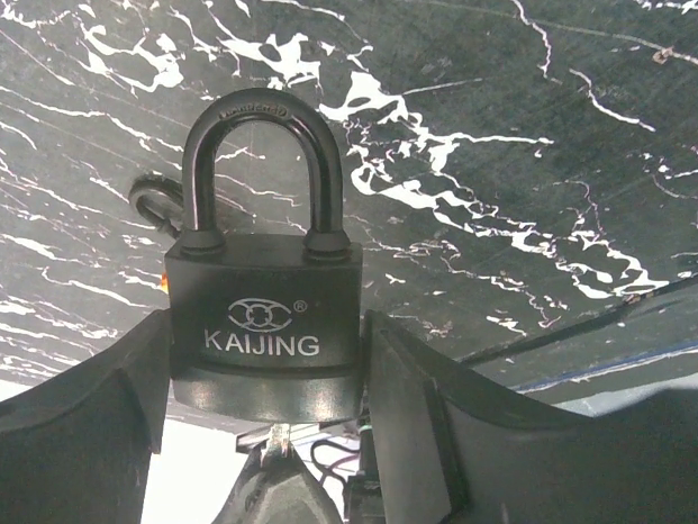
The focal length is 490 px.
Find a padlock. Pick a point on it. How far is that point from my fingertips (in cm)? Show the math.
Where the fingertips would meet: at (253, 317), depth ≈ 14.9 cm
Padlock: at (265, 309), depth ≈ 12.8 cm
Forward = object depth - fingertip depth = 12.8 - 14.9 = -2.1 cm
Right of the fingertips ≈ 0.4 cm
Down from the fingertips ≈ -0.4 cm
Distance = √(forward² + right² + down²) = √((-2.1)² + 0.4² + (-0.4)²) = 2.2 cm
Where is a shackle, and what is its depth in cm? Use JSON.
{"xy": [257, 104], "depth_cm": 11.0}
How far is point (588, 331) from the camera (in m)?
0.37
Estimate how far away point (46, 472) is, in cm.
6.1
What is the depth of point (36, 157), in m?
0.26
